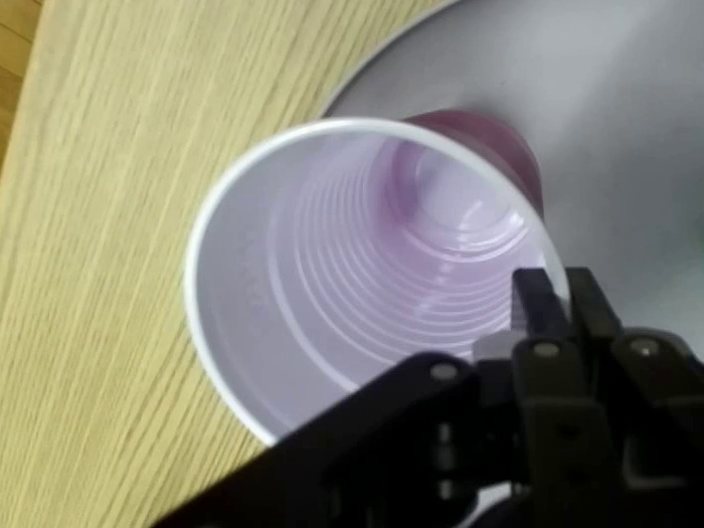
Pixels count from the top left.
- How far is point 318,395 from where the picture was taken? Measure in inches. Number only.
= 7.7
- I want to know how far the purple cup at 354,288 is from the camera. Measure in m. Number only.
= 0.225
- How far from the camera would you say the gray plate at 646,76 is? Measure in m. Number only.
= 0.269
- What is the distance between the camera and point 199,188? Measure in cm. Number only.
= 33.2
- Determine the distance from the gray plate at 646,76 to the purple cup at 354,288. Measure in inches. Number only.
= 5.6
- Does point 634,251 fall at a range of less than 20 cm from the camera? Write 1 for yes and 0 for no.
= 0
